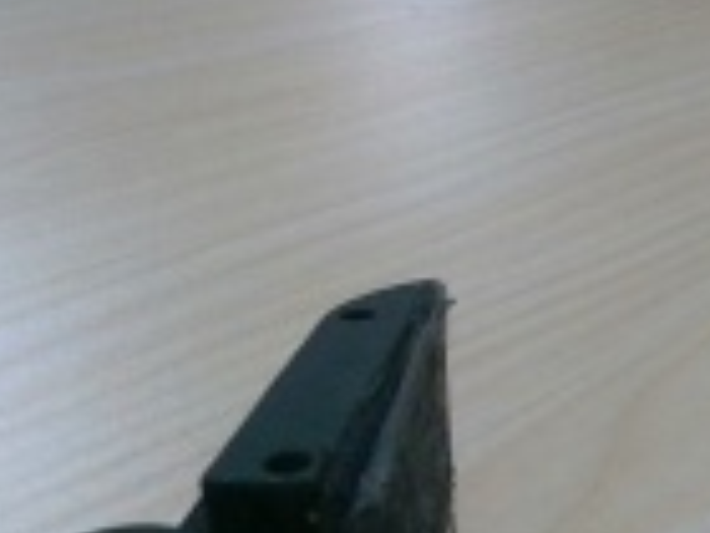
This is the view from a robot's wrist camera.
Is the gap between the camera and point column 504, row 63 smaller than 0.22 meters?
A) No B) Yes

A) No

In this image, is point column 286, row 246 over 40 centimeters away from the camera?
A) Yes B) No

B) No

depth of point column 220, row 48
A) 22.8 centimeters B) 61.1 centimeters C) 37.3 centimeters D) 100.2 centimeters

C) 37.3 centimeters

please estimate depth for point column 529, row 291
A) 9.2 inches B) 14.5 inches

A) 9.2 inches

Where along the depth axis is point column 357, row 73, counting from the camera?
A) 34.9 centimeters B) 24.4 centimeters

A) 34.9 centimeters

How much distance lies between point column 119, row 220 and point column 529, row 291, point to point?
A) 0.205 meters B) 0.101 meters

B) 0.101 meters

